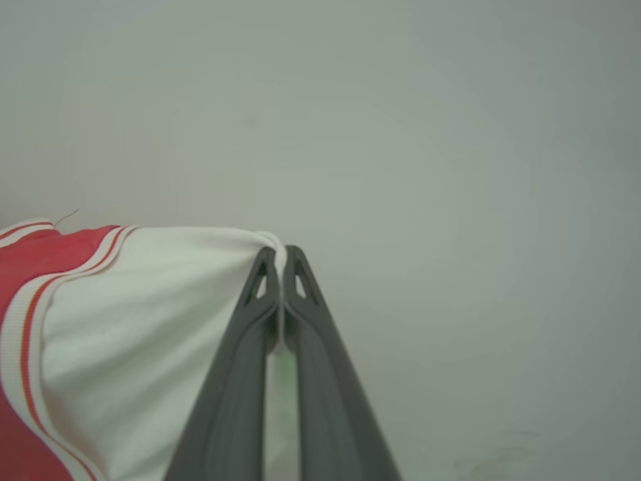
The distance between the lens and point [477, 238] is 31.8 cm.
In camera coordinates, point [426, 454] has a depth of 37.6 cm.
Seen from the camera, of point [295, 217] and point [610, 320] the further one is point [610, 320].
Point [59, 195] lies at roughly 25.3 cm from the camera.
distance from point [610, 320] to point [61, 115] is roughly 56.0 cm
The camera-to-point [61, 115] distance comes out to 23.9 cm.
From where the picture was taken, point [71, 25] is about 22.7 cm away.
